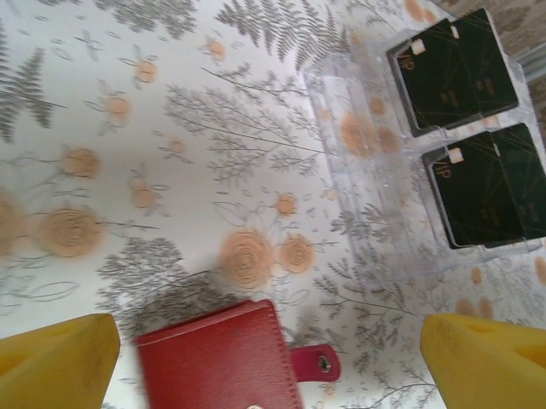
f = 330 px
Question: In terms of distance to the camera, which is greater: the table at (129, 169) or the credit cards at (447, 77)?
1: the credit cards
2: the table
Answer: 1

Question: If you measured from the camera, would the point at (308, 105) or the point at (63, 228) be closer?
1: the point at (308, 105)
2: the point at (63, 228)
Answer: 2

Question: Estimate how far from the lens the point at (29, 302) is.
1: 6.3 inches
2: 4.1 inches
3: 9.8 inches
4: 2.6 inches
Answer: 1

